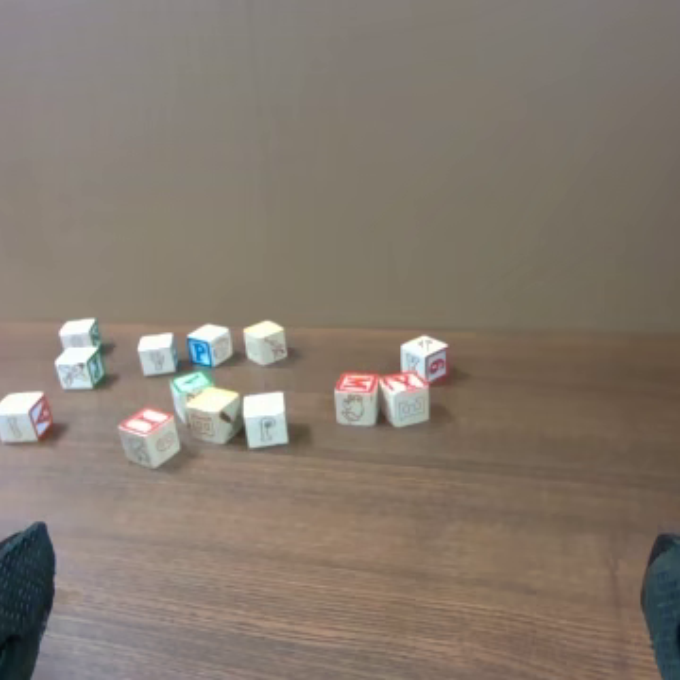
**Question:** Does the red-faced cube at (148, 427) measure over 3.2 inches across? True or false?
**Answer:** False.

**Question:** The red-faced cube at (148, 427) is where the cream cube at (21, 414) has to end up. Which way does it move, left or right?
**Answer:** Right.

